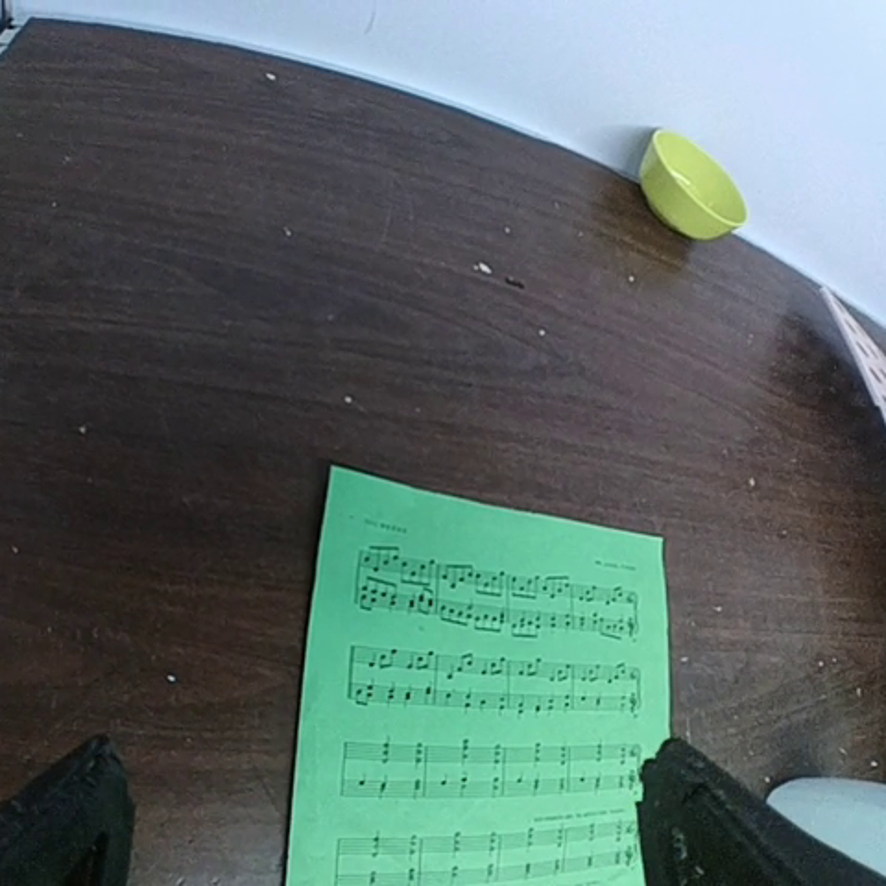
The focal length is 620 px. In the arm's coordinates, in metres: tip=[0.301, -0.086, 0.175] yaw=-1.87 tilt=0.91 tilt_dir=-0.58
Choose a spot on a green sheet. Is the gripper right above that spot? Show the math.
Green sheet: at (484, 687)
Spot straight below the gripper: (250, 748)
Error right in the picture ≈ 0.109 m
Error up in the picture ≈ 0.030 m
Picture right, in the arm's axes = (cos(yaw), sin(yaw)) = (cos(-1.87), sin(-1.87)) = (-0.295, -0.956)
Picture up, in the arm's axes = (-sin(yaw), cos(yaw)) = (0.956, -0.295)
Move = error right × picture right + error up × picture up = 0.109 × (-0.295, -0.956) + 0.030 × (0.956, -0.295) = (-0.003, -0.113) m
New position = tip + move = (0.301, -0.086) + (-0.003, -0.113) = (0.298, -0.199) m
Distance to move = √((-0.003)² + (-0.113)²) = 0.113 m
Lined up (within 0.02 m)? 0.113 ≥ 0.02, so no
